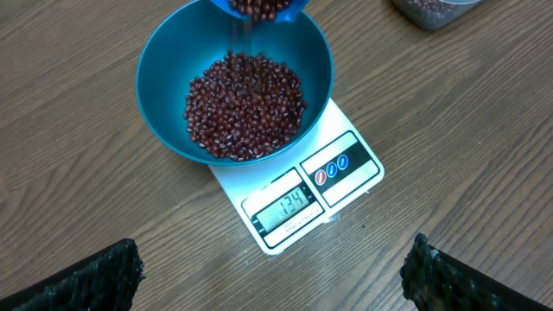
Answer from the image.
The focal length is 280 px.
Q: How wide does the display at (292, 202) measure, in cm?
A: 2.2 centimetres.
